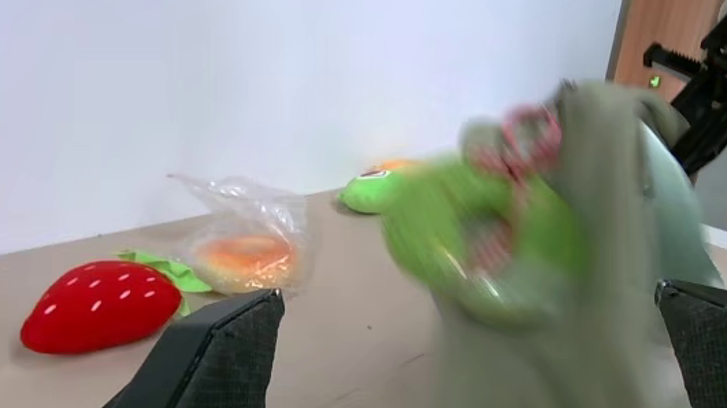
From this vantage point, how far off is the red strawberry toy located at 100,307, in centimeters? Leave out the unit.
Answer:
40.2
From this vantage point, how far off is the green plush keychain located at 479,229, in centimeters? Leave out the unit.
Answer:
19.2
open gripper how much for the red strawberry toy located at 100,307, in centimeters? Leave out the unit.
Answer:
7.0
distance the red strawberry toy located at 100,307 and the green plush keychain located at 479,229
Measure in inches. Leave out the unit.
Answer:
13.4
